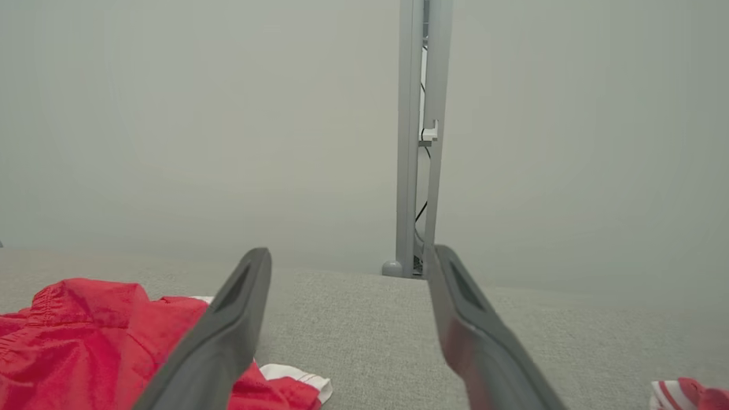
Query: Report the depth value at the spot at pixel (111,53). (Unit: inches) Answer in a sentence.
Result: The camera sees the spot at pixel (111,53) at a depth of 26.6 in.
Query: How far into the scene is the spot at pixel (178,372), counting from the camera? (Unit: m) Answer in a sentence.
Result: In this image, the depth of the spot at pixel (178,372) is roughly 0.065 m.
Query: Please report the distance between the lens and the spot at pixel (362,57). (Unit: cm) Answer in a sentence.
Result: The depth of the spot at pixel (362,57) is 62.5 cm.
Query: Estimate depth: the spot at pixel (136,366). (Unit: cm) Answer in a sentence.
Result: The camera sees the spot at pixel (136,366) at a depth of 19.9 cm.
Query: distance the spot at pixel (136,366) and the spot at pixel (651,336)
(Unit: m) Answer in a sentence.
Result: The spot at pixel (136,366) and the spot at pixel (651,336) are 0.400 m apart.
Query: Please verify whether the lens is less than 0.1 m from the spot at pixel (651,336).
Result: No
